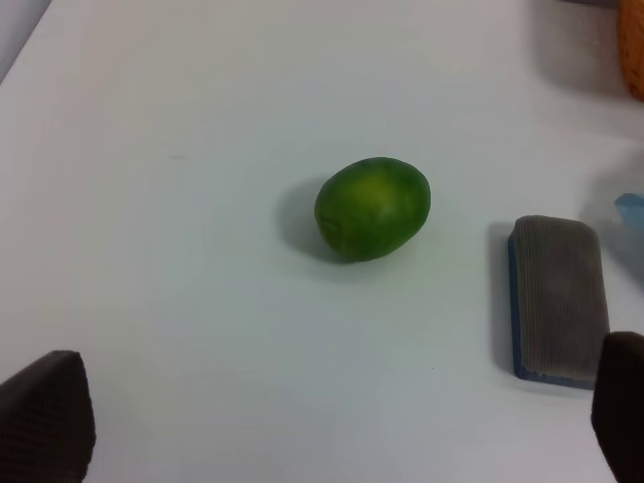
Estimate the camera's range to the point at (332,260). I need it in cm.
Approximately 32.2 cm.
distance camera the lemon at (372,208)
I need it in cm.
Somewhere near 28.1 cm.
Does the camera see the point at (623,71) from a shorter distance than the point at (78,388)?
no
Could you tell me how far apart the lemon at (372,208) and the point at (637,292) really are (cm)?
Best guess: 14.2 cm.
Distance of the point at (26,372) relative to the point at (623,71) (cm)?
Best guess: 39.2 cm.
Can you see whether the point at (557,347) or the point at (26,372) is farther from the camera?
Probably the point at (557,347).
